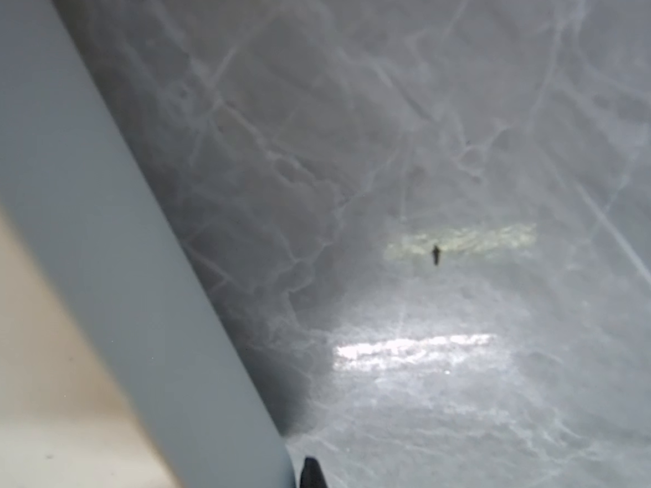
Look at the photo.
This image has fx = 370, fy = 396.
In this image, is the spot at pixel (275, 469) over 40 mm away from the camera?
Yes
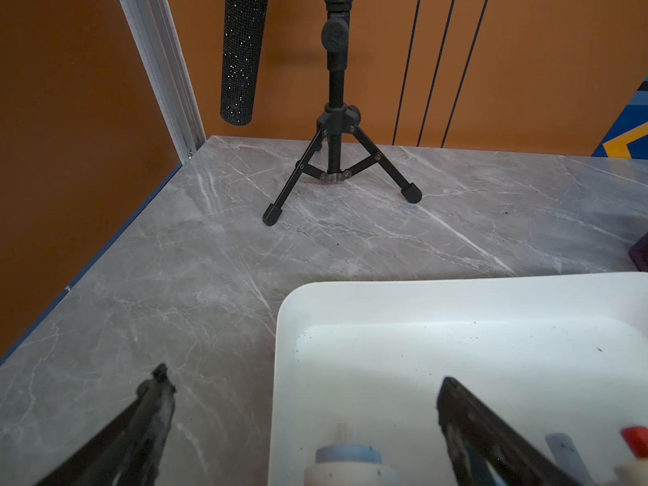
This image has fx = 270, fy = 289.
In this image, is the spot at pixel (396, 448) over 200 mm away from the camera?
No
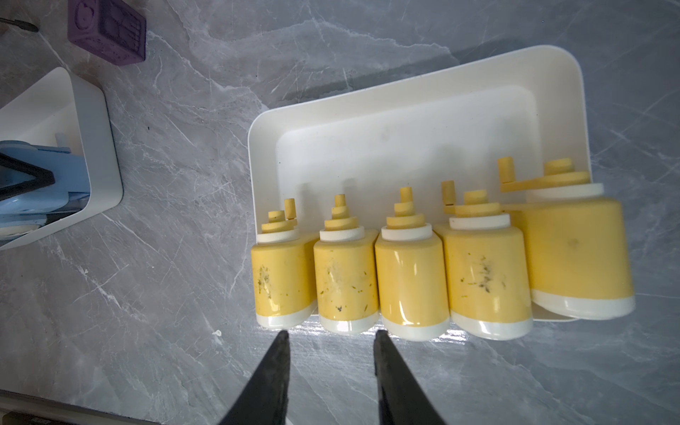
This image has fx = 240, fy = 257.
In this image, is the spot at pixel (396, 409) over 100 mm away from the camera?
No
